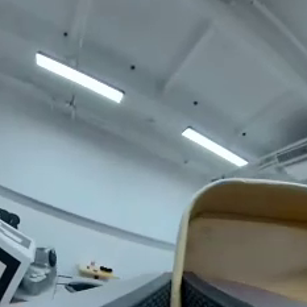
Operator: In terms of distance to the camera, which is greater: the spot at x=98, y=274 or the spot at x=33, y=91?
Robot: the spot at x=33, y=91
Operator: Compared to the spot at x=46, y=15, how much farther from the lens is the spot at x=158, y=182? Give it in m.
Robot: 1.61 meters
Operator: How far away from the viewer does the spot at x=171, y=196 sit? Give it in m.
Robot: 3.94 meters
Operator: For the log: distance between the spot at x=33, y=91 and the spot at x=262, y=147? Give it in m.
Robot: 4.32 meters
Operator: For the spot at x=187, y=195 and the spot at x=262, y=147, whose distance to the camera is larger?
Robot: the spot at x=187, y=195
